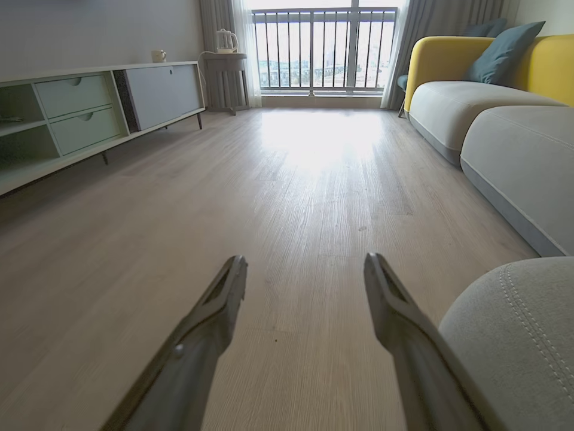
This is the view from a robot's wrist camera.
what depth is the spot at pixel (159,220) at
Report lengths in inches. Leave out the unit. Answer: 45.7
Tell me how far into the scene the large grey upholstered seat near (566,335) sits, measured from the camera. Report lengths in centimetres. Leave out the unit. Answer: 21.6
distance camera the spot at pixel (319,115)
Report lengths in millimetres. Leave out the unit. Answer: 2915
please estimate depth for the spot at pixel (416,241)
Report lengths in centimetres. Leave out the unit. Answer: 94.2
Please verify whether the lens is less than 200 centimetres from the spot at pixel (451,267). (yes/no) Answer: Yes
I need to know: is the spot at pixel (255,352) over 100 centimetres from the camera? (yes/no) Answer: No
